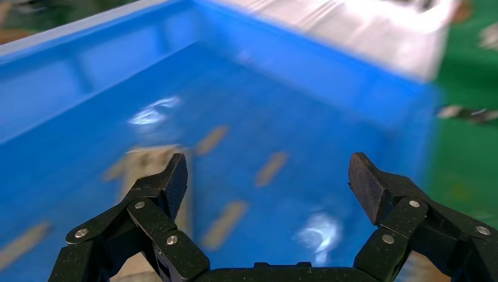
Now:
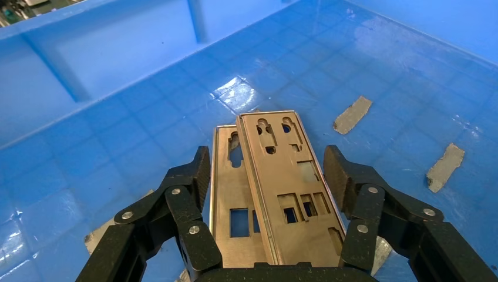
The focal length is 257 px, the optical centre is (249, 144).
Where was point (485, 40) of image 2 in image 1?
[301, 78]
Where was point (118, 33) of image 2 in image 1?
out of view
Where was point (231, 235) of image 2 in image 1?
hidden
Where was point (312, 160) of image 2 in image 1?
hidden
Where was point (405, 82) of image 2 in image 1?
[252, 111]
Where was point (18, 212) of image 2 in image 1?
out of view
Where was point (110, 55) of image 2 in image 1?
out of view
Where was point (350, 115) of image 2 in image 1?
[209, 140]
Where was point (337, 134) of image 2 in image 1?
[199, 155]
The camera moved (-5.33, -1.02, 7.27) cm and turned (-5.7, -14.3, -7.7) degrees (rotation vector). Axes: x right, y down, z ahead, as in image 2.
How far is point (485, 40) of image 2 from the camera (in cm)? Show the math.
Same point in image 1: (301, 78)
Lens distortion: small
With the camera's turn undone = (301, 78) rotated by (5.7, 14.3, 7.7) degrees = (387, 55)
Shift in x = 387 - 485 = -98 px
Pixels from centre = 387 - 249 = 138 px
Depth = (focal length * move right - pixels from centre * move ahead) / shift = (257 * (-5.33) - 138 * 7.27) / (-98) = (-1369.81 - 1003.26) / (-98) = -2373.07 / (-98) = 24.2 cm
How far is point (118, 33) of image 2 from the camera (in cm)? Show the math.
Same point in image 1: out of view, so can't triangulate
Depth: about 20.1 cm
